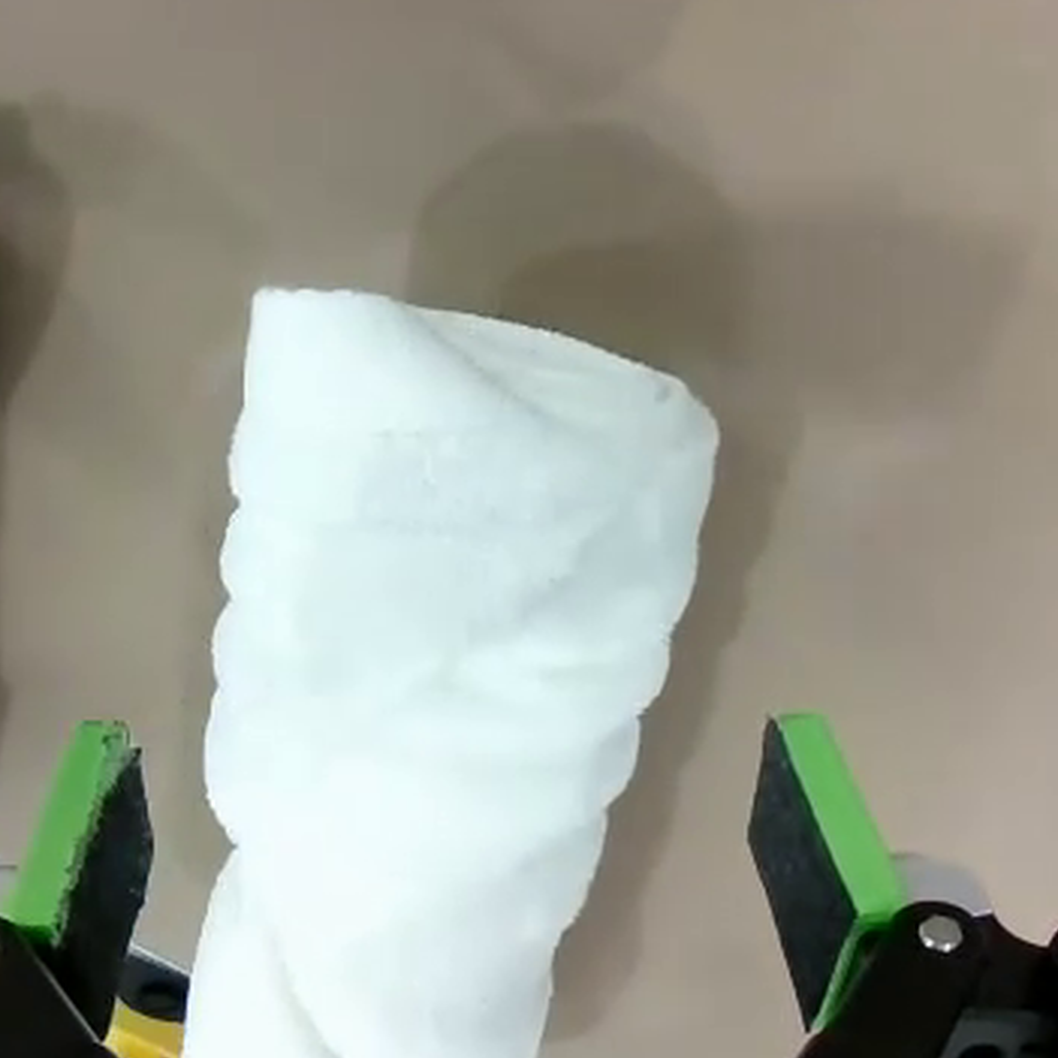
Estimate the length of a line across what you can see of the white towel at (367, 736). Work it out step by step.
Actual size ≈ 7.6 cm
Edge pixels: (210, 714), (630, 775)
Size in pixels = √((630 − 210)² + (775 − 714)²) = 424 px
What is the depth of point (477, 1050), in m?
0.19
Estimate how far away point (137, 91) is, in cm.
23.7
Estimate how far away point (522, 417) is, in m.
0.16
